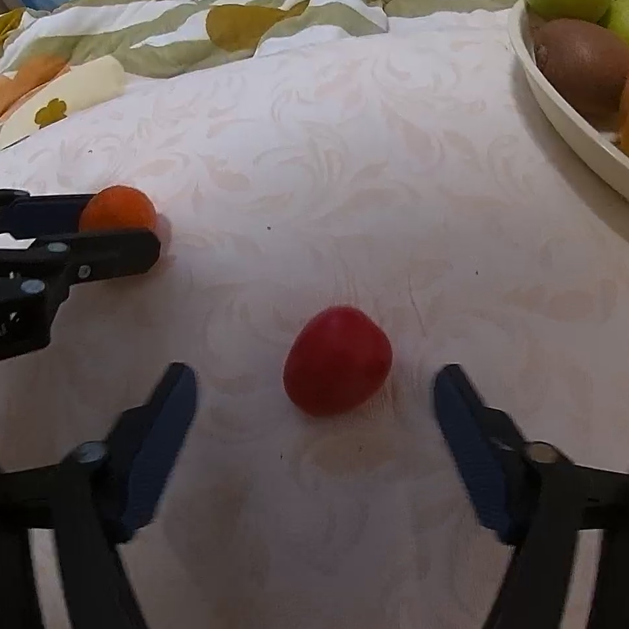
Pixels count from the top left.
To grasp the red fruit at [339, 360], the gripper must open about 3.4 centimeters.
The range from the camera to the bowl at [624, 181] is 12.0 centimeters.
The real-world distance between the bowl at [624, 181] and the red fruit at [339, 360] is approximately 12.8 centimeters.
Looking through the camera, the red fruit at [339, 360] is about 11.3 centimeters away.
